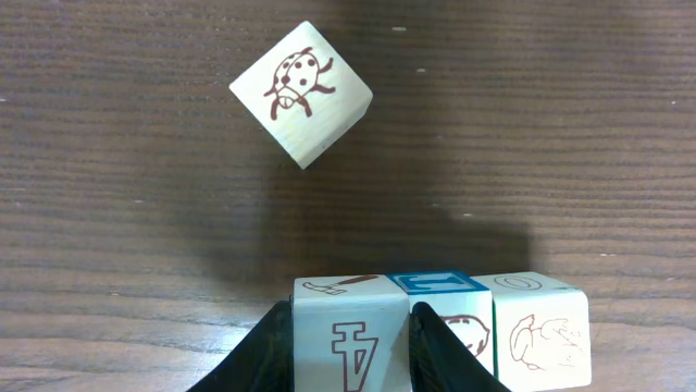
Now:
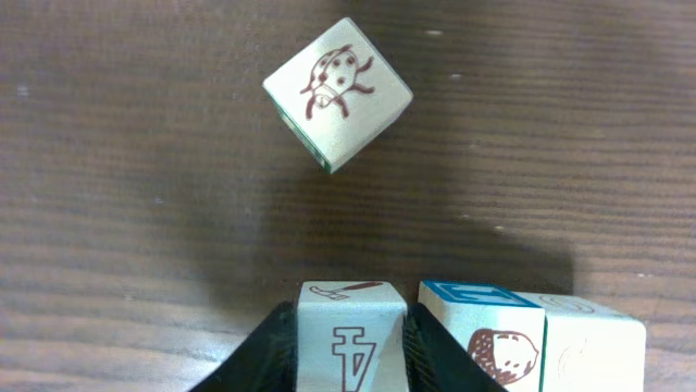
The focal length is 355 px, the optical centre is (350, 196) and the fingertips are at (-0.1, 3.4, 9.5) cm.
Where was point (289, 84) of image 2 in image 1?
[254, 87]
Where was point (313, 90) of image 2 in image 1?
[277, 92]
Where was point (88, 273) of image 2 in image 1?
[74, 273]
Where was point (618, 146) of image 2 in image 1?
[579, 133]
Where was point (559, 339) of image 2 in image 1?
[508, 318]
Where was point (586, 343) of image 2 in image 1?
[534, 319]
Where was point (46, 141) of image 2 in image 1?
[26, 147]
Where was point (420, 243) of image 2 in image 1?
[393, 232]
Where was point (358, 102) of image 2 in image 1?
[320, 102]
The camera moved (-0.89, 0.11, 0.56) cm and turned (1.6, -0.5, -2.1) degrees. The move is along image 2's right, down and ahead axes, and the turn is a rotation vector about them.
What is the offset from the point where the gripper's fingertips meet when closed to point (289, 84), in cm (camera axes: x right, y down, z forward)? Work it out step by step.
In image 1: (254, 87)
Lens distortion: small
Without the rotation = (254, 87) rotated by (-1.6, 0.5, 2.1) degrees = (262, 95)
Disparity in x = 262 - 289 = -27 px
Pixels from centre = 262 - 350 = -88 px
Depth = (focal length * move right - pixels from centre * move ahead) / disparity = (355 * (-0.89) - (-88) * 0.56) / (-27) = (-315.95 - (-49.28)) / (-27) = -266.67 / (-27) = 9.9 cm
Right of the camera = (x - centre x) * depth / focal length = (289 - 350) * 9.9 / 355 = -1.7 cm
Down from the camera = (y - centre y) * depth / focal length = (84 - 196) * 9.9 / 355 = -3.1 cm
Offset = (right, down, depth) - fingertips = (-1.7, -3.1, 9.9) - (-0.1, 3.4, 9.5) = (-1.6, -6.5, 0.4) cm
Is that point where the fingertips would close? no
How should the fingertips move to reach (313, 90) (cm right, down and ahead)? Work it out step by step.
In image 1: (277, 92)
Lens distortion: small
Without the rotation = (277, 92) rotated by (-1.6, 0.5, 2.1) degrees = (284, 100)
Disparity in x = 284 - 313 = -29 px
Pixels from centre = 284 - 350 = -66 px
Depth = (focal length * move right - pixels from centre * move ahead) / disparity = (355 * (-0.89) - (-66) * 0.56) / (-29) = (-315.95 - (-36.96)) / (-29) = -278.99 / (-29) = 9.6 cm
Right of the camera = (x - centre x) * depth / focal length = (313 - 350) * 9.6 / 355 = -1.0 cm
Down from the camera = (y - centre y) * depth / focal length = (90 - 196) * 9.6 / 355 = -2.9 cm
Offset = (right, down, depth) - fingertips = (-1.0, -2.9, 9.6) - (-0.1, 3.4, 9.5) = (-0.9, -6.3, 0.1) cm
Is that point where the fingertips would close? no
